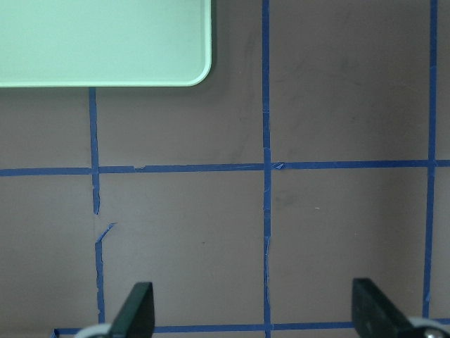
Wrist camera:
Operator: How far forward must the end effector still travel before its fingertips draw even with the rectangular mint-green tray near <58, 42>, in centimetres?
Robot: ~30.2 cm
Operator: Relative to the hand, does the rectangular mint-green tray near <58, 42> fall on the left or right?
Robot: left
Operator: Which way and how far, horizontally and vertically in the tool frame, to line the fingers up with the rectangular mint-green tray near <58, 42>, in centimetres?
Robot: left 24.3 cm; up 20.0 cm
